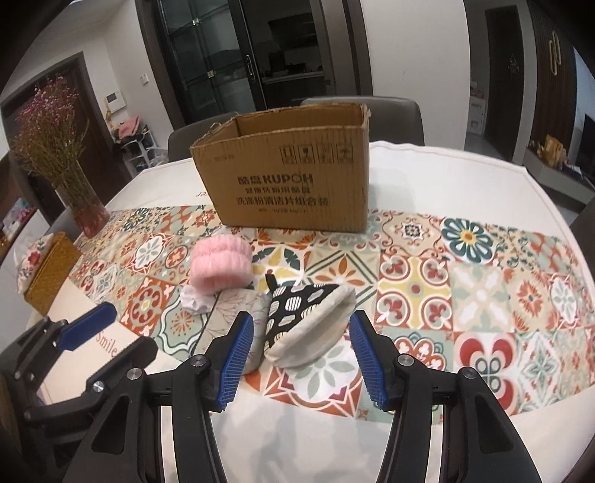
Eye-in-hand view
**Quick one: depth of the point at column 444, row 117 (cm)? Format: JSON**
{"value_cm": 95.7}

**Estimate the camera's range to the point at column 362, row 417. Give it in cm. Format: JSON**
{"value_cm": 16.2}

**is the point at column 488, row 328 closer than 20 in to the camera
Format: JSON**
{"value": true}

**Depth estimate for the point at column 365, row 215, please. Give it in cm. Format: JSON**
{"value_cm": 28.4}

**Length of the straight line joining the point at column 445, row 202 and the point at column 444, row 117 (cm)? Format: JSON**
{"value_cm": 111.9}

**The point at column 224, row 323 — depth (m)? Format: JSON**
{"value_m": 0.237}

